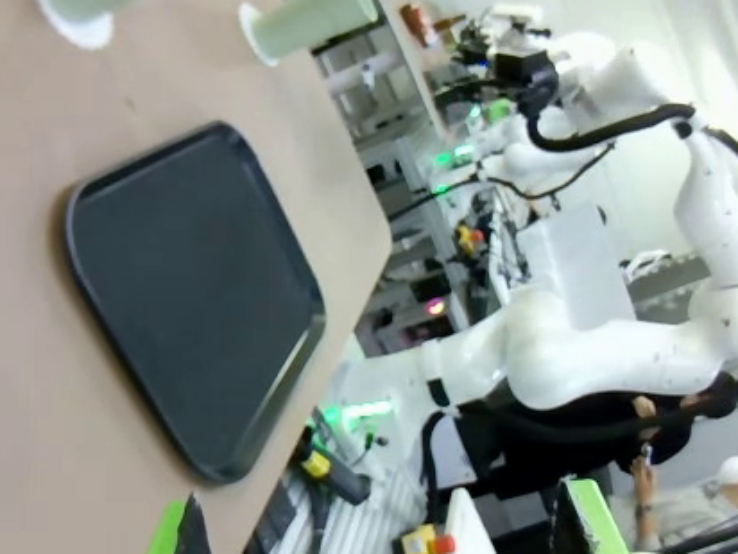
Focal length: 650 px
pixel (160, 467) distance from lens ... 0.44 meters
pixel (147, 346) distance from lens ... 0.47 meters
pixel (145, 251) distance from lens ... 0.50 meters
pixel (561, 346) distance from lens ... 0.91 meters
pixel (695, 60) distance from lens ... 4.22 meters
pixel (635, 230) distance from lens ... 4.87 meters
